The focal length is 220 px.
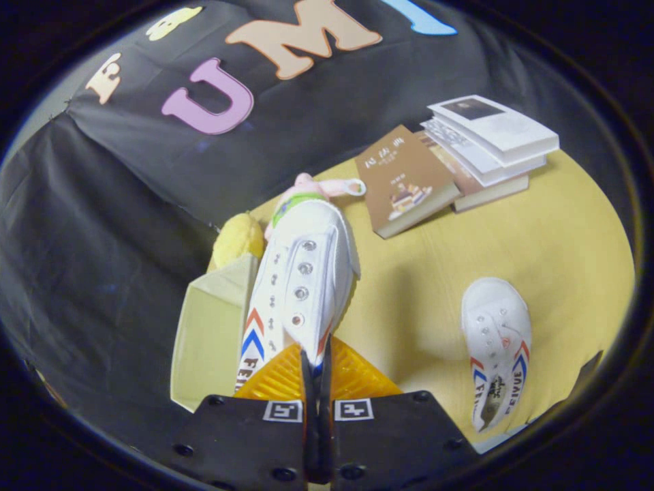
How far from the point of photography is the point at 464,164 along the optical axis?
330 millimetres

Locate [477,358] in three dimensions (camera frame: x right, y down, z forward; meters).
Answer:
(0.168, 0.139, 0.173)

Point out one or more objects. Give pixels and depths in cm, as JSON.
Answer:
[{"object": "white canvas shoe", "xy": [302, 279], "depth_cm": 13.2}, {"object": "brown book", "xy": [405, 181], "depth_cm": 36.8}, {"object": "storage box", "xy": [210, 327], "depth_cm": 36.4}, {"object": "pink toy", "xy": [313, 187], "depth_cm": 45.1}, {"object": "yellow plush toy", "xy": [238, 239], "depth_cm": 53.3}, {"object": "yellow table", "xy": [422, 286], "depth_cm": 30.9}]

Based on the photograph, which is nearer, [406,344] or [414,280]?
[406,344]

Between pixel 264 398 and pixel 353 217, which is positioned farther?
pixel 353 217

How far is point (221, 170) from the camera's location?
75.7 cm

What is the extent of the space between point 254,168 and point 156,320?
0.76m

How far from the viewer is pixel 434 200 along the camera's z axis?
314 mm

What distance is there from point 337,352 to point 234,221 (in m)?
0.55

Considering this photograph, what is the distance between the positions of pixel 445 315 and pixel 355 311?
5.73 inches

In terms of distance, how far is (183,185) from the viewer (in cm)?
78.2

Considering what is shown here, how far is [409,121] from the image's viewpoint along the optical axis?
0.58 m

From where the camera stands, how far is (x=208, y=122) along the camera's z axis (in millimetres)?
586

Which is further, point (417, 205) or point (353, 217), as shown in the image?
point (353, 217)

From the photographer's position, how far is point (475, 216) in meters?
0.31

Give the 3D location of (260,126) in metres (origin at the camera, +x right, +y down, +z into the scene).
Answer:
(-0.217, -0.462, 0.629)

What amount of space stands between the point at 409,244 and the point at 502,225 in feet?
0.55

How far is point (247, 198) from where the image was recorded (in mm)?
878
